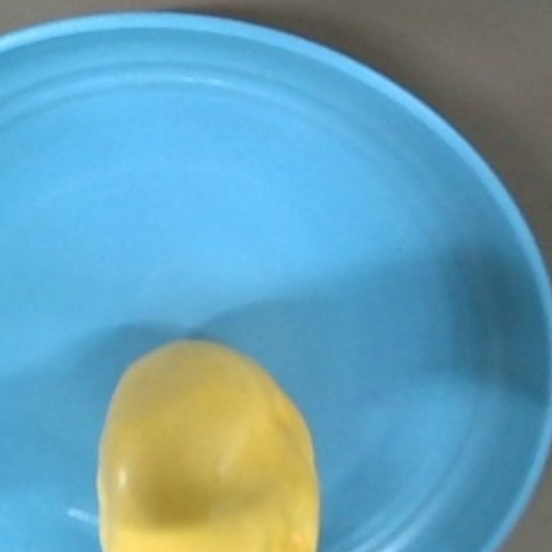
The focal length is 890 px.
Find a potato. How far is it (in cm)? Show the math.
Pixel: (210, 502)
Edge pixels: (99, 508), (320, 508)
Span in pixels = 320 - 99 = 221 px
Actual span ~ 5.2 cm
Distance = focal length * actual span / span in pixels = 890 * 5.2 / 221 = 20.9 cm
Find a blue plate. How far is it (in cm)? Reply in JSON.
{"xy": [17, 274], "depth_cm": 22.5}
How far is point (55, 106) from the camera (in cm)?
20.4
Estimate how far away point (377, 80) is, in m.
0.20
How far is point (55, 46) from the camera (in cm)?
19.4
